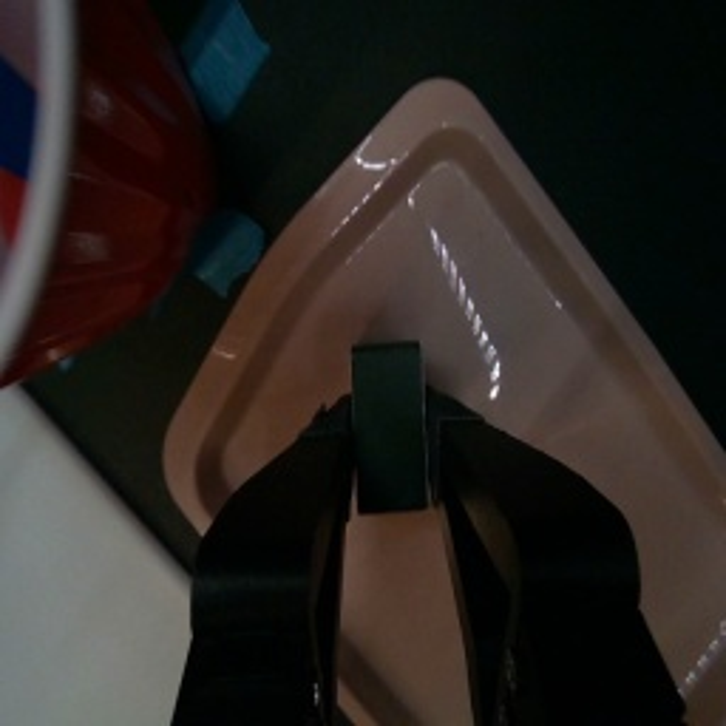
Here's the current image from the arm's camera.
Tell which is farther away: the spot at (x=429, y=676) or the spot at (x=460, y=412). Reply in plain English. -> The spot at (x=429, y=676), it's more distant.
Give me the depth of the pink tray at (x=497, y=285). [m] Reply in plain English. -> 0.163 m from the camera.
Find the depth of the spot at (x=188, y=415). [m] Reply in plain English. -> About 0.161 m.
Estimate depth: the spot at (x=648, y=208). [m] Reply in plain English. -> Roughly 0.161 m.
Where along the depth axis is the spot at (x=248, y=265), counting from the camera (m)? Reply in plain English. -> Maybe 0.164 m.
In the actual world, the pink tray at (x=497, y=285) is how far from the spot at (x=188, y=415) (m)? Reply in plain English. -> It's about 0.119 m.
How far would I have to move to get from the spot at (x=648, y=208) to the spot at (x=460, y=412) in a straight line (m)? Reply in plain English. -> My estimate is 0.102 m.
